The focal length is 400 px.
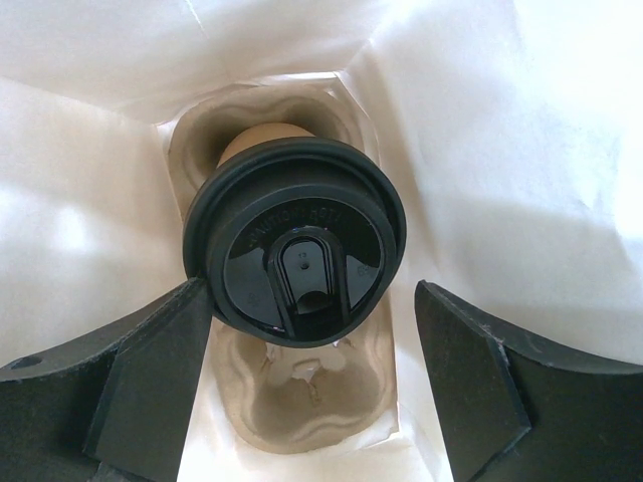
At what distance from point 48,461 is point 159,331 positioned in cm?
4.1

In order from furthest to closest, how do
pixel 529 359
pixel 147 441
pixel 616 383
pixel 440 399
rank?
pixel 440 399 > pixel 147 441 > pixel 529 359 > pixel 616 383

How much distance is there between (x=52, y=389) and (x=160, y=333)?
0.041m

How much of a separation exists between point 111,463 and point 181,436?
0.042 m

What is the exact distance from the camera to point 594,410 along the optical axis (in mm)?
56

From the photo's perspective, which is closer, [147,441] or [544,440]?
[544,440]

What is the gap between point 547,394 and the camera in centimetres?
6.8

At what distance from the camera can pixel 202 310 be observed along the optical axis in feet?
0.463

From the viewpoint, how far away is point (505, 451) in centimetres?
8.2

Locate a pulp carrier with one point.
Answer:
[300, 406]

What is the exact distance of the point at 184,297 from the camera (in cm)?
12.5

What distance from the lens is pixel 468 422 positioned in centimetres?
10.3

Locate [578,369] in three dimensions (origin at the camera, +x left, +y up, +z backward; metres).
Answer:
(-0.044, -0.021, -0.067)

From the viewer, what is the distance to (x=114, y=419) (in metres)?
0.080

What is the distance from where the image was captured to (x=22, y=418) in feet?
0.184

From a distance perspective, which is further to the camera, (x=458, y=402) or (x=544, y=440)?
(x=458, y=402)

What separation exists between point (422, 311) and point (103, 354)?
10.6cm

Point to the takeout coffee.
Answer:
(290,236)

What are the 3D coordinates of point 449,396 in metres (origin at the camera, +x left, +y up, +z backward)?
(-0.038, -0.046, -0.117)
